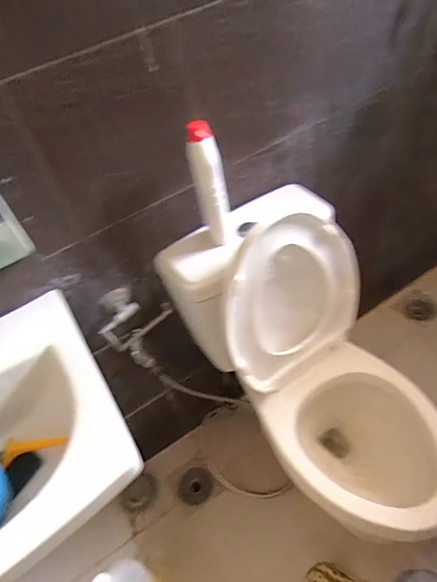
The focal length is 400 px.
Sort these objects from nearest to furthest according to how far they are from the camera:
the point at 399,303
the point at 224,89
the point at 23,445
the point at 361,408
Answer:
the point at 23,445, the point at 224,89, the point at 361,408, the point at 399,303

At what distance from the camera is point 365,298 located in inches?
73.74

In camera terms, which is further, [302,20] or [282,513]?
[282,513]

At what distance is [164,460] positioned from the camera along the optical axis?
4.405 ft

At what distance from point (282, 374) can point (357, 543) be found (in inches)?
22.86

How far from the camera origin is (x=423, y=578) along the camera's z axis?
0.681 metres

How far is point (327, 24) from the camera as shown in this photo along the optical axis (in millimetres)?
856

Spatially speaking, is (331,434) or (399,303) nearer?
(331,434)

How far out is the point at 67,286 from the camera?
83.3 centimetres

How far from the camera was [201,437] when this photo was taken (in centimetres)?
137.8

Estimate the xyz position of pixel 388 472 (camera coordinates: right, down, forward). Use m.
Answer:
(0.438, 0.467, 1.042)

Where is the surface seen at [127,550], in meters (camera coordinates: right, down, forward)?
(-0.256, 0.732, 1.140)

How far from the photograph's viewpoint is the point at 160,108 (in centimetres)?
75.8

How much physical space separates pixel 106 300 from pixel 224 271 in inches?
11.73

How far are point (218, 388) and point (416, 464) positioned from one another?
1.820ft

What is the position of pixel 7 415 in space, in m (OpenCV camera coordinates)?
(-0.384, 0.227, 0.736)

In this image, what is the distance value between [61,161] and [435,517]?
966 mm

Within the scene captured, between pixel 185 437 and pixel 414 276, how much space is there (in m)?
1.216

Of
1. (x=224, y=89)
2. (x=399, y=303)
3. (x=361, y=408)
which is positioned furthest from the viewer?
(x=399, y=303)

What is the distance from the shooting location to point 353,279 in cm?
97.9

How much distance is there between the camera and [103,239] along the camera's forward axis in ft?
2.663

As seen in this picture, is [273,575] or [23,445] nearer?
[23,445]

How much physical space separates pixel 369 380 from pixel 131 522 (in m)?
0.842
